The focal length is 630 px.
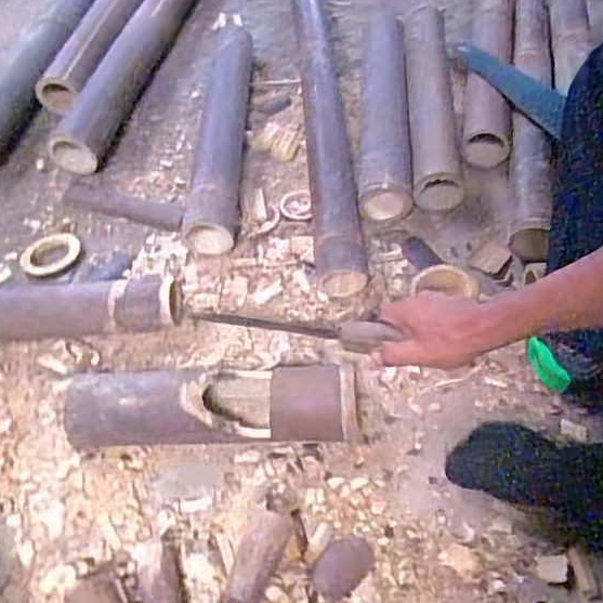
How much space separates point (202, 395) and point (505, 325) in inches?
13.20

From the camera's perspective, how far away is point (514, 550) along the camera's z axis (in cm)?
61.2

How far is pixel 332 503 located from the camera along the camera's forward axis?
0.664 metres

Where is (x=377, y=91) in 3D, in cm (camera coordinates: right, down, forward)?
(12.2, -33.6, 97.1)

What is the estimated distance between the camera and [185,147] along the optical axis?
102.4cm

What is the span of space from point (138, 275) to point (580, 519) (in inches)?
23.14

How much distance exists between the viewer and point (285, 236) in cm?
88.0

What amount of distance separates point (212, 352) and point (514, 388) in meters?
0.359

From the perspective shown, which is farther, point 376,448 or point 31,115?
point 31,115

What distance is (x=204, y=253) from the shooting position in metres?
0.854

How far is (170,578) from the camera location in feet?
1.997

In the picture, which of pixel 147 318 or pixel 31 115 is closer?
pixel 147 318

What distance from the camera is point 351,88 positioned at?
1065 millimetres

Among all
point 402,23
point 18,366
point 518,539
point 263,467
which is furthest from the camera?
point 402,23

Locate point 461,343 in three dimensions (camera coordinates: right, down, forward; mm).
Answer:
(146, 37, 563)

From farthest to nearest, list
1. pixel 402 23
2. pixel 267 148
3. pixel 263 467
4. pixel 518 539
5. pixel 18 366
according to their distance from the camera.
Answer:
pixel 402 23
pixel 267 148
pixel 18 366
pixel 263 467
pixel 518 539

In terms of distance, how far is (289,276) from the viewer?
0.830 meters

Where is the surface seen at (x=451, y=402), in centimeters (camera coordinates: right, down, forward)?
(17.4, 11.4, 71.6)

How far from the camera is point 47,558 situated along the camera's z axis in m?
0.648

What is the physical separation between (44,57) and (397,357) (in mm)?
883

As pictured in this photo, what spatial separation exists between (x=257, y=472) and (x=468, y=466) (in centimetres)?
22.5

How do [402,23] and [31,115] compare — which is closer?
[31,115]

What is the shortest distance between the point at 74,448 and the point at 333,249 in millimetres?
376
